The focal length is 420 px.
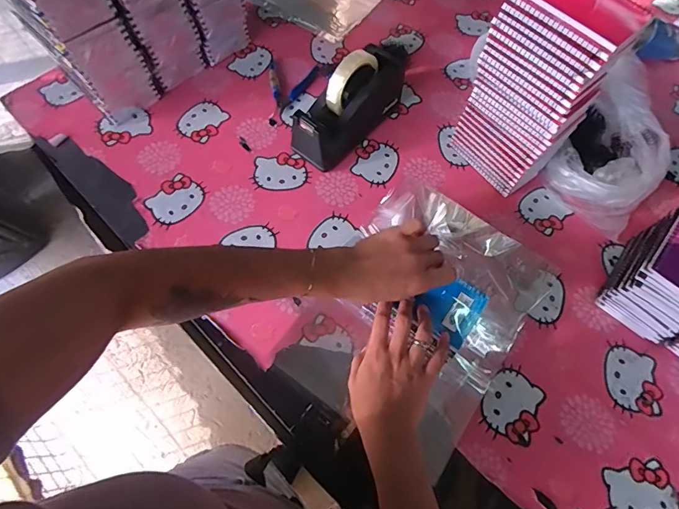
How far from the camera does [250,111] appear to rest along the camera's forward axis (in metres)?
0.734

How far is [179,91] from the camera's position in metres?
0.760

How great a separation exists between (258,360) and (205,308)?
176 millimetres

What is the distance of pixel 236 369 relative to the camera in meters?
0.567

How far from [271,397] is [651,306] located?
0.498 metres

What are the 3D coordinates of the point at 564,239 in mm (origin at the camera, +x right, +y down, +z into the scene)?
(347, -24, 629)

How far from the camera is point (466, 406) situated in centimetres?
53.8

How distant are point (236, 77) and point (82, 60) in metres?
0.249

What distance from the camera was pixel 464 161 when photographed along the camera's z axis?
2.262 feet

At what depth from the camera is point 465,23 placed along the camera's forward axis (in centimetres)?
82.2

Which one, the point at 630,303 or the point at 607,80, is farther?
the point at 607,80

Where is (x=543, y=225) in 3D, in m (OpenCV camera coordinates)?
(0.320, -0.046, 0.639)

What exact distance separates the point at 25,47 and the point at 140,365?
1.818m

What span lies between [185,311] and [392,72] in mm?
492

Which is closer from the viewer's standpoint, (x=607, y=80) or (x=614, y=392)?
(x=614, y=392)

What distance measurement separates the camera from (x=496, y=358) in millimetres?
561

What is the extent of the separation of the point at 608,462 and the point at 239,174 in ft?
2.105

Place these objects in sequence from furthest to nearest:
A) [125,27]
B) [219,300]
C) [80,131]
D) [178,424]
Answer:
[178,424]
[80,131]
[125,27]
[219,300]

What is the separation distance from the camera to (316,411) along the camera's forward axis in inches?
21.14

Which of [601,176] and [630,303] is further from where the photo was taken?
[601,176]

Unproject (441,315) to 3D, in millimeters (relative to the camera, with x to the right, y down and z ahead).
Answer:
(128, 75, 525)

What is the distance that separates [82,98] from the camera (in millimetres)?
752

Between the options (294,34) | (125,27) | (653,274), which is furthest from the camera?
(294,34)
